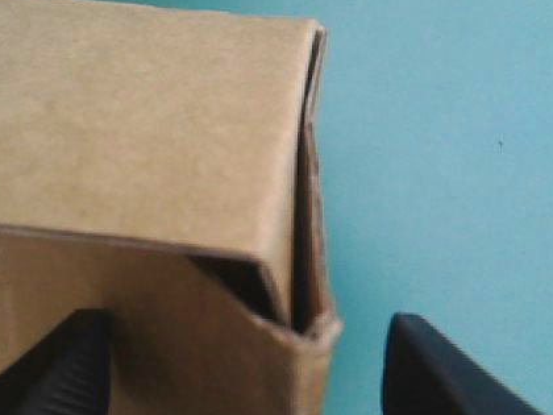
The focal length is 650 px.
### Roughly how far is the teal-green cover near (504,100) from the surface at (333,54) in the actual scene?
About 6.8 cm

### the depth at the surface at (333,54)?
About 25.8 cm

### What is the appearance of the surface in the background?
Plain and blue-green

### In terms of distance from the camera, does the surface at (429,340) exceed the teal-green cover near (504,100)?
Nope

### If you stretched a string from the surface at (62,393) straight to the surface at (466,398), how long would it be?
About 5.6 cm

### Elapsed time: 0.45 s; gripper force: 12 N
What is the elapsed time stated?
0.45 s

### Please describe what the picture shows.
The picture shows a close view of the corner of a brown cardboard box against a plain blue-green surface, with two dark, blurred gripper fingers at the bottom edge.

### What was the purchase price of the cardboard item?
The price cannot be determined from the photo.

